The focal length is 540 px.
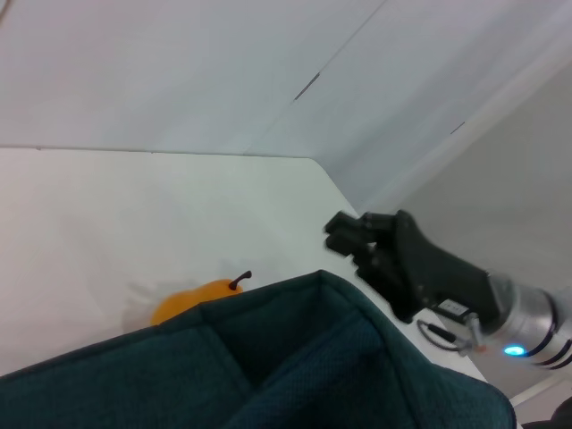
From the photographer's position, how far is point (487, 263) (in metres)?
1.538

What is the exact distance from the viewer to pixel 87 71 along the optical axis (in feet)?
1.375

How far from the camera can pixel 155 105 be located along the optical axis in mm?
509

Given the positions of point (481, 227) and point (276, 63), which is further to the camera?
point (481, 227)

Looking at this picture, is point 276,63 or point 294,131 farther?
point 294,131

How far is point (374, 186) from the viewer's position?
4.211 ft

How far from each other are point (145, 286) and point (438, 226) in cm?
128.3

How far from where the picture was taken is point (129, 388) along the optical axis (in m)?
0.368

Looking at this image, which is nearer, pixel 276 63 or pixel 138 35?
pixel 138 35

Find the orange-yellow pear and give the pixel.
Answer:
(192, 299)

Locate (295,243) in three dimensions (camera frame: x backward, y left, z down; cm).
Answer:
(-67.3, -1.8, 3.3)

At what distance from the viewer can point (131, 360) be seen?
38.3cm

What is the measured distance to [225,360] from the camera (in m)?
0.424

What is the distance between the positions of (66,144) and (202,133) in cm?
16.3

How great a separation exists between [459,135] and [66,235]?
1143 millimetres

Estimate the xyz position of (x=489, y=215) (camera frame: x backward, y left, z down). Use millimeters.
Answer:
(-1543, -587, -4)

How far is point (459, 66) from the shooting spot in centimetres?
92.9

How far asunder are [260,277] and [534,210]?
3.856 ft
